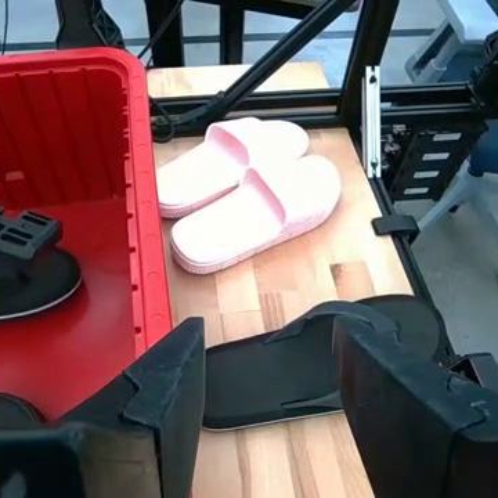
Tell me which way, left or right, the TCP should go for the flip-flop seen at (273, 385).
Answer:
right
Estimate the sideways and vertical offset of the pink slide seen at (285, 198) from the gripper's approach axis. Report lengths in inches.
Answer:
2.2 in to the right, 2.6 in down
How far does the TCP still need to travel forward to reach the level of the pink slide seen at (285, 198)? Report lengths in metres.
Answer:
0.434 m
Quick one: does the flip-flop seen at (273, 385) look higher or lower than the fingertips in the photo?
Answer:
lower
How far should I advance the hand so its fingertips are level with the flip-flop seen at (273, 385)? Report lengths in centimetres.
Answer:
27.9 cm
